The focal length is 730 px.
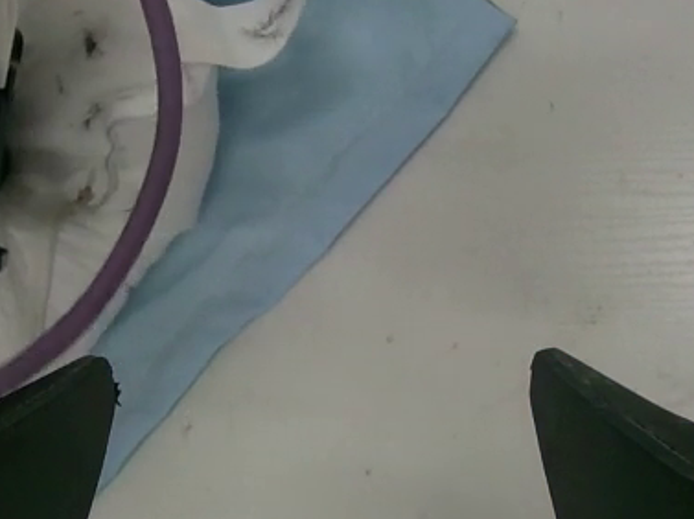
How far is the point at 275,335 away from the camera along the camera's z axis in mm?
375

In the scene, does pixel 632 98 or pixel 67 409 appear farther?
pixel 632 98

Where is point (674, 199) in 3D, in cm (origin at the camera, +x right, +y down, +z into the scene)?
(13.6, -2.5, 30.1)

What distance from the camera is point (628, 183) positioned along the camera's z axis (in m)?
0.310

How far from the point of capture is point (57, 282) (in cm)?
33.2

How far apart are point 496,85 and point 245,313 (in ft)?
0.559

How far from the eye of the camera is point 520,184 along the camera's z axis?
331mm

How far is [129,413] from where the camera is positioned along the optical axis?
407 mm

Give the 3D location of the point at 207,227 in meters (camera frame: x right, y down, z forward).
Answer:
(-0.077, -0.018, 0.403)

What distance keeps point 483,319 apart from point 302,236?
10.4cm

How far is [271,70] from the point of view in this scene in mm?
390

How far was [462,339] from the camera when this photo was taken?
0.331 metres

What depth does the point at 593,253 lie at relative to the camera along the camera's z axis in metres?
0.312

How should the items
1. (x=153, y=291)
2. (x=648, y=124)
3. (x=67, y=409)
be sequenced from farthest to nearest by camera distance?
(x=153, y=291), (x=648, y=124), (x=67, y=409)

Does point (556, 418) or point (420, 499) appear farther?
point (420, 499)

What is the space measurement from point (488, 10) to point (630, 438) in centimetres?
29.3

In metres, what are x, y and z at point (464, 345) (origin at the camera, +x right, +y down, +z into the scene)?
(0.053, 0.039, 0.330)

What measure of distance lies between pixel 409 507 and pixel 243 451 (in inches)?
3.67

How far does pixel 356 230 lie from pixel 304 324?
2.13 inches

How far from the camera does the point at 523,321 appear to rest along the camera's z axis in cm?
32.0

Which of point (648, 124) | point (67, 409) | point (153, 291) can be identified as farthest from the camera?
point (153, 291)

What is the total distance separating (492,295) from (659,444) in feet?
0.780

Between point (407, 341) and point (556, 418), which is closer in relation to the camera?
point (556, 418)
